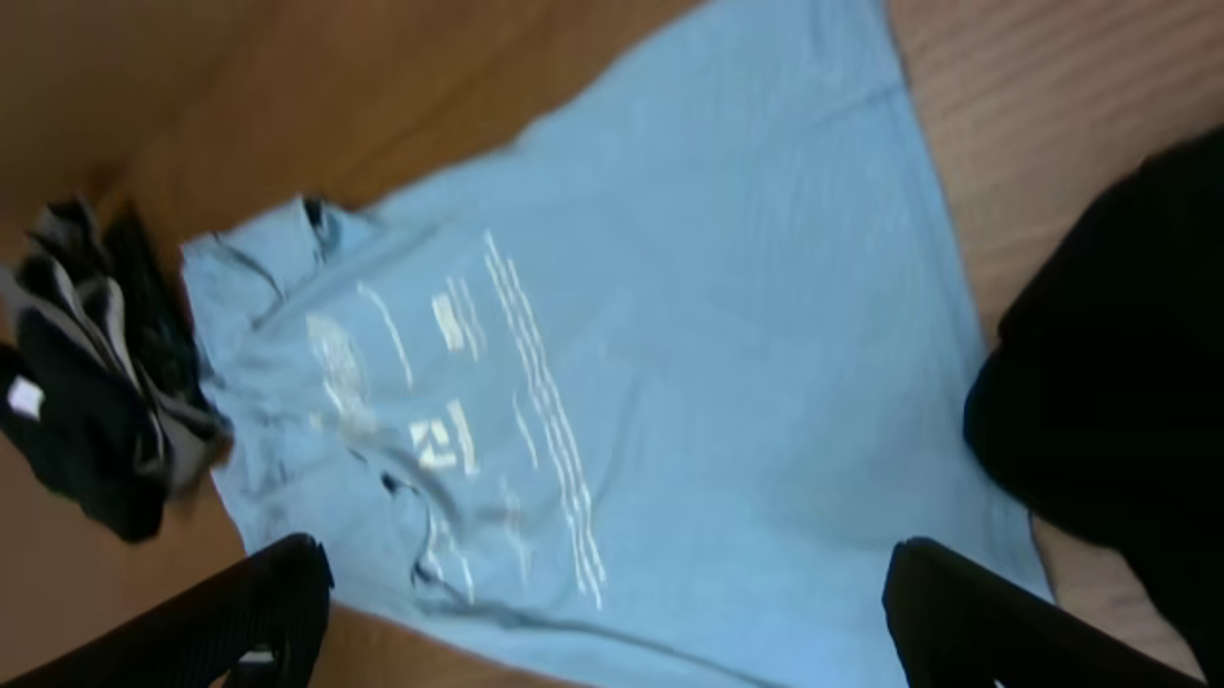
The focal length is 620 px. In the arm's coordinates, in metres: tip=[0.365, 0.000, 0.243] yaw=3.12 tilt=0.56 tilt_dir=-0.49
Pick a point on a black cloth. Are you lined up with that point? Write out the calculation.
Black cloth: at (1094, 408)
Spot straight below the gripper: (855, 331)
Offset right in the image ≈ 0.098 m
Offset up in the image ≈ -0.022 m
Image right, in the arm's axes = (cos(yaw), sin(yaw)) = (cos(3.12), sin(3.12)) = (-1.000, 0.022)
Image up, in the arm's axes = (-sin(yaw), cos(yaw)) = (-0.022, -1.000)
Move = offset right × image right + offset up × image up = 0.098 × (-1.000, 0.022) + (-0.022) × (-0.022, -1.000) = (-0.098, 0.024) m
Goal = tip + move = (0.365, 0.000) + (-0.098, 0.024) = (0.267, 0.024) m
Distance to move = √((-0.098)² + 0.024²) = 0.101 m
Lined up (within 0.02 m)? 0.101 ≥ 0.02, so no
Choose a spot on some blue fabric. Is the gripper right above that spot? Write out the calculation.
Blue fabric: at (588, 381)
Spot straight below the gripper: (855, 331)
Offset right in the image ≈ -0.159 m
Offset up in the image ≈ -0.047 m
Image right, in the arm's axes = (cos(yaw), sin(yaw)) = (cos(3.12), sin(3.12)) = (-1.000, 0.022)
Image up, in the arm's axes = (-sin(yaw), cos(yaw)) = (-0.022, -1.000)
Move = offset right × image right + offset up × image up = -0.159 × (-1.000, 0.022) + (-0.047) × (-0.022, -1.000) = (0.160, 0.044) m
Goal = tip + move = (0.365, 0.000) + (0.160, 0.044) = (0.525, 0.044) m
Distance to move = √(0.160² + 0.044²) = 0.166 m
Lined up (within 0.02 m)? 0.166 ≥ 0.02, so no
